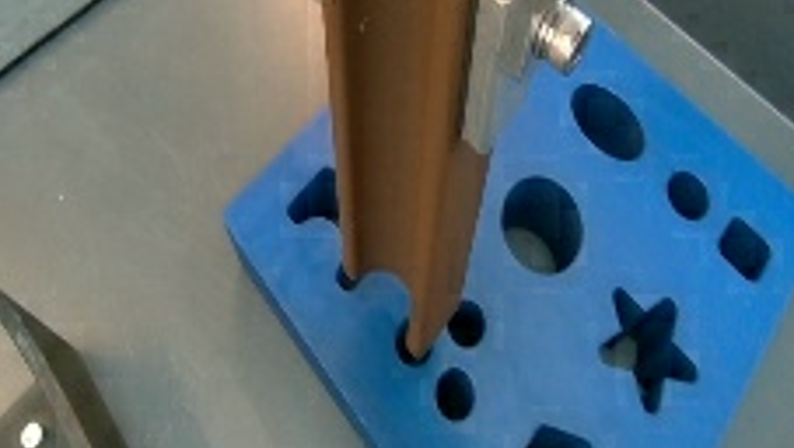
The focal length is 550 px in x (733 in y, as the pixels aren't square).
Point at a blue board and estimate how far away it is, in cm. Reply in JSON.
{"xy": [620, 225], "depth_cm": 28.1}
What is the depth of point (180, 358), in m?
0.303
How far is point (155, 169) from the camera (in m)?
0.350
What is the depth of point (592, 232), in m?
0.279
